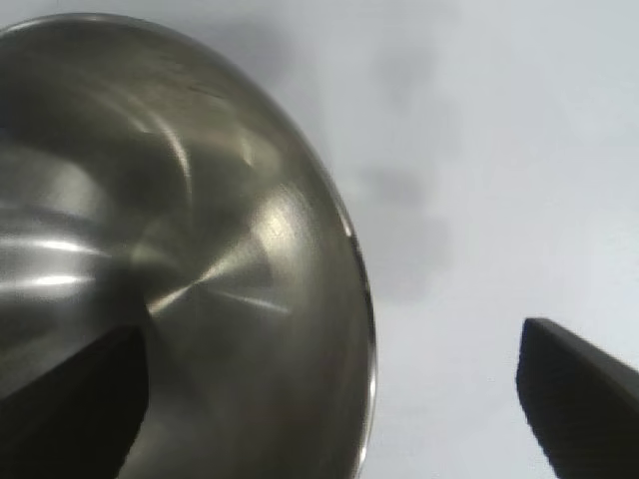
please estimate depth for pixel (x=498, y=48)
Use a full sentence.
The distance from the camera to pixel (x=498, y=48) comes out to 0.189m.
Estimate the camera's range to pixel (x=521, y=31). Tell me briefly.
The z-distance from the camera to pixel (x=521, y=31) is 0.187m.
Pixel (x=429, y=88) closer than 0.09m to the lens?
no
Quick check: how far is pixel (x=429, y=88) from pixel (x=498, y=48)? Tell me briefly.
Going straight from pixel (x=429, y=88) to pixel (x=498, y=48) covers 0.028m.
Work out how far pixel (x=575, y=33) is from the camera's viewpoint. Use a full sentence.
The distance from the camera to pixel (x=575, y=33) comes out to 0.183m.
